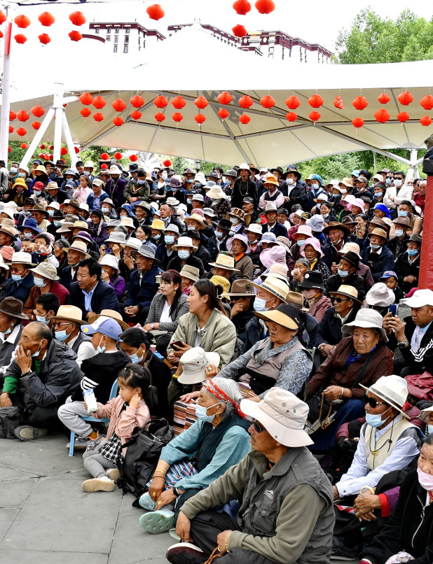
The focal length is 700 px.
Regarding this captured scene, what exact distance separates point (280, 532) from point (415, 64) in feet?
51.6

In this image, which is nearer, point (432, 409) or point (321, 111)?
point (432, 409)

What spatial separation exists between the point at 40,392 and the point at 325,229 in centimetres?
495

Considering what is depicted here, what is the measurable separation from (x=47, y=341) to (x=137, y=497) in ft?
6.22

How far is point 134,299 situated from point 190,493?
4487 millimetres

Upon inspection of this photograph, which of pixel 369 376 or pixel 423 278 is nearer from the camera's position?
pixel 369 376

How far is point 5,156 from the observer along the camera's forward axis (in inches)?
644

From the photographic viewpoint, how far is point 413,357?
5939 mm

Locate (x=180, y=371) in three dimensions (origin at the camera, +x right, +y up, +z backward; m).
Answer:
(-0.30, -0.75, -5.86)

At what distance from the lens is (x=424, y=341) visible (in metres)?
5.86

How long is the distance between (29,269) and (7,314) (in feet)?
4.63

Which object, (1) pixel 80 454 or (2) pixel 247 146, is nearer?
(1) pixel 80 454

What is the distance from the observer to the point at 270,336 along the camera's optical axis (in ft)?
18.2

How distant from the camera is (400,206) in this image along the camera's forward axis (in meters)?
11.2

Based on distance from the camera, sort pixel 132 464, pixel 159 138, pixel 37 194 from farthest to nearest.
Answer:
pixel 159 138 → pixel 37 194 → pixel 132 464

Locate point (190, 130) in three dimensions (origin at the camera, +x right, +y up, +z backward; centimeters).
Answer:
(-85, 504, -2331)

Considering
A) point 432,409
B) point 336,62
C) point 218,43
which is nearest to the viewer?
point 432,409

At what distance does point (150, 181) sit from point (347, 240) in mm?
7592

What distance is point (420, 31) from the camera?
45668 mm

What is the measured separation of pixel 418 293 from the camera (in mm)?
5903

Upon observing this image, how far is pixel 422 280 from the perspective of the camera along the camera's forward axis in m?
7.05

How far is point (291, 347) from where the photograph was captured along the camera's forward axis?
5.53m

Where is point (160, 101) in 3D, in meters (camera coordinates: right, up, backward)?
(-1.46, 4.76, -18.41)
